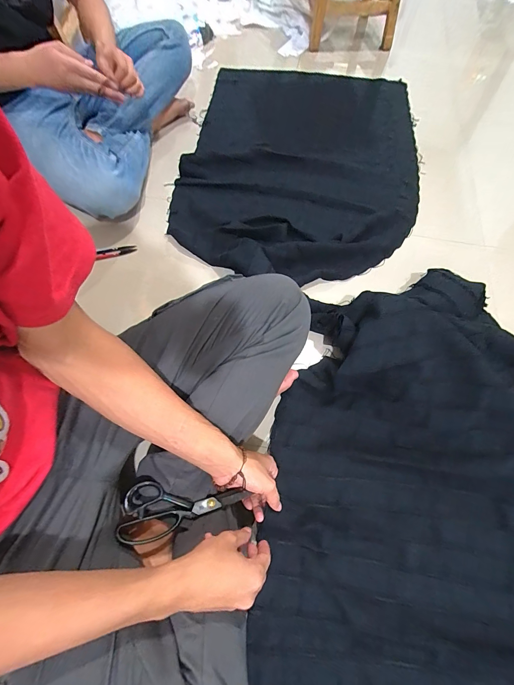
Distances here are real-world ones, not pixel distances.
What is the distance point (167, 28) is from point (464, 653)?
1.491 meters

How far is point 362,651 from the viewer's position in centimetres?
41.4

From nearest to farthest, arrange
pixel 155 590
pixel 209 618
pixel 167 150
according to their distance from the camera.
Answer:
pixel 155 590 < pixel 209 618 < pixel 167 150

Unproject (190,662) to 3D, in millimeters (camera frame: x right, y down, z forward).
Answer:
(-73, 360, 331)

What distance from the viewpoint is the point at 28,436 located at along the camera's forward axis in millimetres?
369

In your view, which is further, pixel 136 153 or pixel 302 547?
pixel 136 153

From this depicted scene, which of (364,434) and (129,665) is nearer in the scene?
(129,665)

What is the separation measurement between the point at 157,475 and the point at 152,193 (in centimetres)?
76.2

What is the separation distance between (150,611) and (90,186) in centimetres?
78.5

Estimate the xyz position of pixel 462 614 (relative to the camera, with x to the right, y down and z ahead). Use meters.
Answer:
(0.319, 0.422, 0.431)

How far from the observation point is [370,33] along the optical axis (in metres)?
1.269

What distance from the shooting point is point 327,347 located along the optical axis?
654 millimetres

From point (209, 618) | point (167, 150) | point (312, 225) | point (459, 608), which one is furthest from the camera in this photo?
point (167, 150)

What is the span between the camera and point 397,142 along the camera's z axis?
92.9 cm

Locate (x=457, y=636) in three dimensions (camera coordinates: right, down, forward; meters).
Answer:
(0.298, 0.438, 0.412)

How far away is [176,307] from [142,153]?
65.2cm

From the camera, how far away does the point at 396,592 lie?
17.54 inches

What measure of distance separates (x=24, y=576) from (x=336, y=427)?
461mm

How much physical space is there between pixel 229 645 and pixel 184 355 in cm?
36.6

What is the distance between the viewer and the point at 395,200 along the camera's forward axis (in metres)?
0.823

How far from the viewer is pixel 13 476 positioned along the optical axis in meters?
0.348

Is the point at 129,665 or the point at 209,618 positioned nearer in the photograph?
the point at 129,665

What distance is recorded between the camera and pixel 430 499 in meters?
0.504
